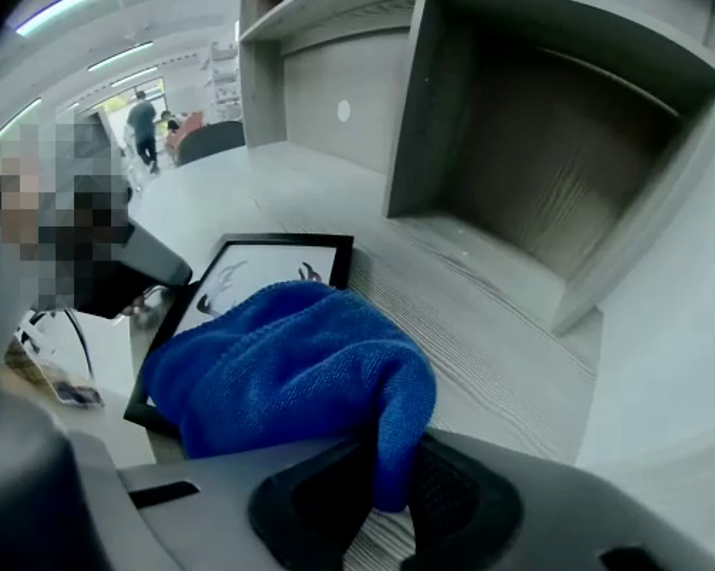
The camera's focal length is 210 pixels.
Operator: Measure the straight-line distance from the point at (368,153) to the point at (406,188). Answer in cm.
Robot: ~23.5 cm
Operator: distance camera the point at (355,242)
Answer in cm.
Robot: ~25.0 cm
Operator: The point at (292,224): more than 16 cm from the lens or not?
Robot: yes
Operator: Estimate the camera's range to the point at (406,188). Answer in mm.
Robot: ~276 mm
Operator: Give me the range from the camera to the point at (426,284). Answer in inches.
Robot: ~8.1 in
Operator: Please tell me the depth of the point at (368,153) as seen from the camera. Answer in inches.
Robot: ~17.4 in
